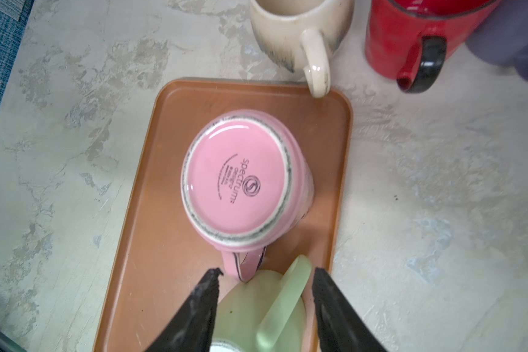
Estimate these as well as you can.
If I add a logo on one half, which half makes it overlap the part of the orange tray at pixel (164, 257), left or right?
Left.
Suppose you trimmed away the left half of the picture. Would most of the orange tray at pixel (164, 257) remain?
No.
